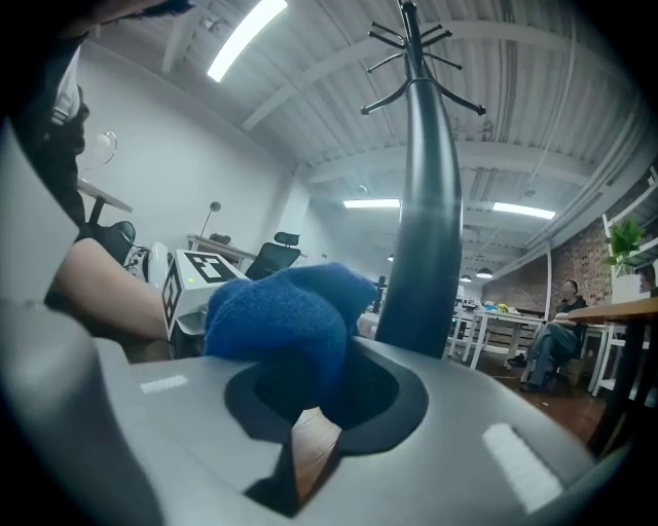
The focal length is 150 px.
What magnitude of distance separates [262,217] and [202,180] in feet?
3.949

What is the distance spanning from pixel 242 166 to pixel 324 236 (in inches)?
100.54

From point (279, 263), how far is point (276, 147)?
2.356 m

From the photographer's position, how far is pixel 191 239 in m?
1.509

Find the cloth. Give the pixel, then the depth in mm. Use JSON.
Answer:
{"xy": [284, 318], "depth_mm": 65}

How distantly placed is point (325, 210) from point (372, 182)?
1398 mm

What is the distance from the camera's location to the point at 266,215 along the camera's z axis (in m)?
2.750

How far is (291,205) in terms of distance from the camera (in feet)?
9.631

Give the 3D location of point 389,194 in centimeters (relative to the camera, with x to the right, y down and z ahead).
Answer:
(134.8, -157.2, 340.8)

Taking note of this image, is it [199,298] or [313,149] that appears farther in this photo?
[313,149]

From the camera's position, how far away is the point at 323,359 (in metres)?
0.069

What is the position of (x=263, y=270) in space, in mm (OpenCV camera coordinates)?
(-814, 118, 1752)

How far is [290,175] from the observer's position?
2920 millimetres

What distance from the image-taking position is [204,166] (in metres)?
1.677

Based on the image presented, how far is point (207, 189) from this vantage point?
1817 millimetres

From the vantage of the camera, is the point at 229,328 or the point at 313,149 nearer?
the point at 229,328

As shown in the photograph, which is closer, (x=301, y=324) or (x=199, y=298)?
(x=301, y=324)

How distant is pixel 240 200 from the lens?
89.72 inches

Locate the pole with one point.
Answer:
[426,247]
